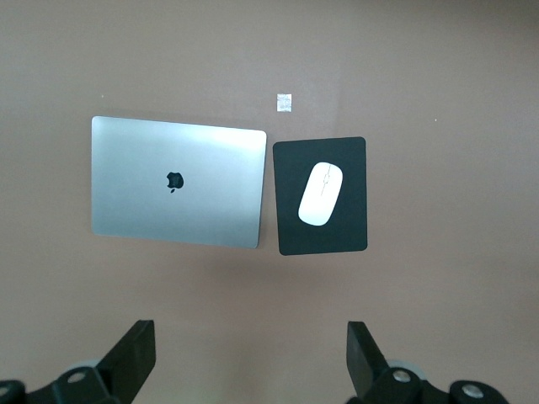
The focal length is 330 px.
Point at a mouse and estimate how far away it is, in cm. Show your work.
Position in the image: (322, 188)
Opposite edges: (310, 224), (331, 164)
Span in the image = √((331 - 310)² + (224 - 164)²) = 64 px
Actual span ≈ 11.3 cm
Distance = focal length × actual span / span in the image = 330 × 11.3 / 64 = 58.3 cm
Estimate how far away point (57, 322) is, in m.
0.635
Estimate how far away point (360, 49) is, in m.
0.546
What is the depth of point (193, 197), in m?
0.581
